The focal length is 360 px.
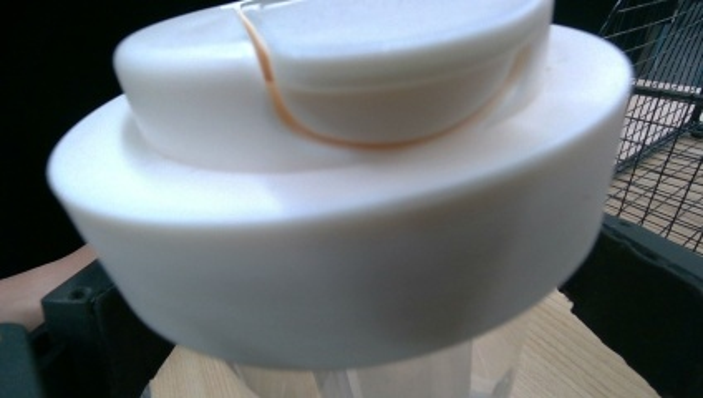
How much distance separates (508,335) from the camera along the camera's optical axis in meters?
0.193

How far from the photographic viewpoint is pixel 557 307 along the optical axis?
0.202 m

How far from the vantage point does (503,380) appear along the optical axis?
17.5 cm

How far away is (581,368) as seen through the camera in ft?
0.566

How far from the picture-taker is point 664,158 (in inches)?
11.88

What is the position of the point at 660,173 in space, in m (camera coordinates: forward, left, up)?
(0.283, -0.245, 0.020)

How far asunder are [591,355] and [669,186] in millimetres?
177

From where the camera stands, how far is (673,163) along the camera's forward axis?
29.3cm

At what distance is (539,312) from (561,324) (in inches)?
0.46

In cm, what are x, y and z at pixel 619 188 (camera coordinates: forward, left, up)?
(27.8, -20.8, 0.8)

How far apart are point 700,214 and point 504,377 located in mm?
190

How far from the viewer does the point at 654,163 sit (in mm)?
298

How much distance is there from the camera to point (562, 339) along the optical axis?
0.186m
